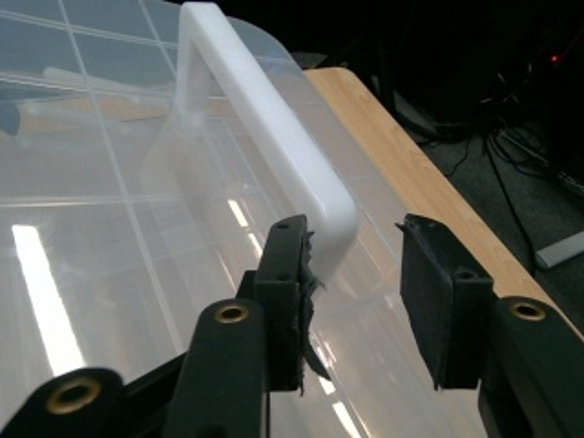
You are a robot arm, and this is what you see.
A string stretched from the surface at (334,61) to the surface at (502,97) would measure 2.5 ft.
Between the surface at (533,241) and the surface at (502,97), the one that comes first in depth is the surface at (533,241).
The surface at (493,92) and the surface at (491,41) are 0.8 ft apart.
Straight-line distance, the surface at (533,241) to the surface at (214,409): 5.2 ft.
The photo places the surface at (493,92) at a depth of 5.0 ft.
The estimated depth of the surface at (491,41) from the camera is 4.3 ft.
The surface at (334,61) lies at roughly 4.7 ft from the camera.
